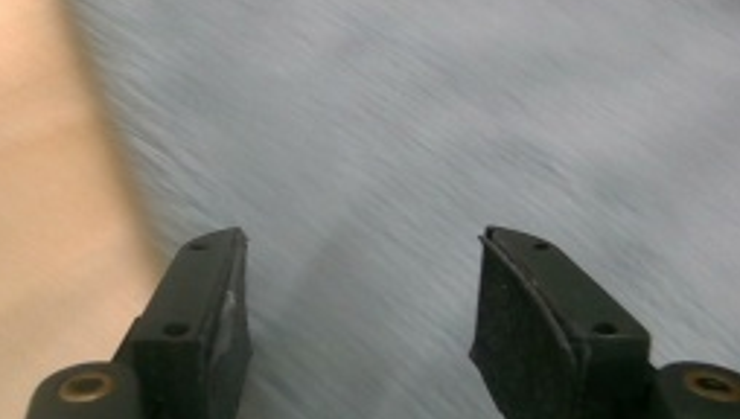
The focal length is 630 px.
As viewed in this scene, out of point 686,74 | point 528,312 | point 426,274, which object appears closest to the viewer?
point 528,312

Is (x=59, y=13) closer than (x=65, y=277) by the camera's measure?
No

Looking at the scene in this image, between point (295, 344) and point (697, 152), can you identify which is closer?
point (295, 344)

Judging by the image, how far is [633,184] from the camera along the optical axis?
20.9cm

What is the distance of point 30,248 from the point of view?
13.1 centimetres

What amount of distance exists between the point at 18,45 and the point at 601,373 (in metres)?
0.159

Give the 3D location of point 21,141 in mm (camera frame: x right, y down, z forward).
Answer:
(-84, -17, 145)

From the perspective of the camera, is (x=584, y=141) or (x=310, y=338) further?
(x=584, y=141)

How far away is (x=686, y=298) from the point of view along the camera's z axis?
190mm

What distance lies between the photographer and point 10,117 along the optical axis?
0.483 feet

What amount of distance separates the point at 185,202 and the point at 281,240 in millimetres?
25

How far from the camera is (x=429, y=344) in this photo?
0.497ft

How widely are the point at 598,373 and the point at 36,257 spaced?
0.375 feet

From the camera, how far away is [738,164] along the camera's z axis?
9.31 inches

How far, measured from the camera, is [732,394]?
0.071 meters

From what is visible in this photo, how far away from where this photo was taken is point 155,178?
0.501 ft

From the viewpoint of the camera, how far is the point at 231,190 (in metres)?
0.158

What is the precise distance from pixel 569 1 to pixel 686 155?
3.06 inches

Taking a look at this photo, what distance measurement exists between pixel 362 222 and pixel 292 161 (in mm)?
25

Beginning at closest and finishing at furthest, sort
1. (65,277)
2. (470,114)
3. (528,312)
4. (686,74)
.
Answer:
(528,312), (65,277), (470,114), (686,74)

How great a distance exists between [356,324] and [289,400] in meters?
0.026

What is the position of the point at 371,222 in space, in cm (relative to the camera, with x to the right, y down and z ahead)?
(0.0, 0.4, 16.7)

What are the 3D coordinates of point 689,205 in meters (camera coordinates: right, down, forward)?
(0.101, -0.001, 0.213)
